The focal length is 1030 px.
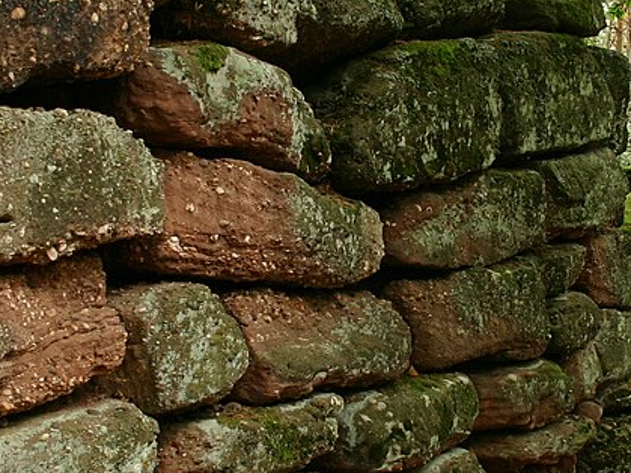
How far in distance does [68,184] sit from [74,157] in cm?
13

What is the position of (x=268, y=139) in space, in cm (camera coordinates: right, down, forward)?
(-25, -52, 554)

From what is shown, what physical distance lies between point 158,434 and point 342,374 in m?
1.23

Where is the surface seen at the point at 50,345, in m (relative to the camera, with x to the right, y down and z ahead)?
(-1.16, 0.48, 4.57)

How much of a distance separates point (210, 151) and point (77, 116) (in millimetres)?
928

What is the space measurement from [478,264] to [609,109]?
2.28m

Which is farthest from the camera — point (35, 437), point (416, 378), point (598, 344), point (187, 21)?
point (598, 344)

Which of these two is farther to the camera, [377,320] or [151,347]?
[377,320]

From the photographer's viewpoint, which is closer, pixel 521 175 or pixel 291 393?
pixel 291 393

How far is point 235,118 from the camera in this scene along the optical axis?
5368 mm

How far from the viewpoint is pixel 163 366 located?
496 centimetres

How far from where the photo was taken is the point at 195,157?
209 inches

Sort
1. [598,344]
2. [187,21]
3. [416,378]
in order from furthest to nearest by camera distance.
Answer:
[598,344] > [416,378] > [187,21]

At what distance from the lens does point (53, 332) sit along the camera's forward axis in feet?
15.0

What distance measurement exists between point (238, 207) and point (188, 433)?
3.85ft

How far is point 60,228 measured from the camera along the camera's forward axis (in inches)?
178

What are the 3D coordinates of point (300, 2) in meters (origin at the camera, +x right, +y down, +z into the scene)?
(-0.08, -1.35, 5.89)

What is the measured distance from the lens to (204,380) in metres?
5.13

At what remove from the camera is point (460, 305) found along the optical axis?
6713mm

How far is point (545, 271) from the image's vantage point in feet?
25.3

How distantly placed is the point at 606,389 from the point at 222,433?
4.20 m

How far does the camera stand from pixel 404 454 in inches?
240

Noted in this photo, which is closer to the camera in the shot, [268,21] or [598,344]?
[268,21]
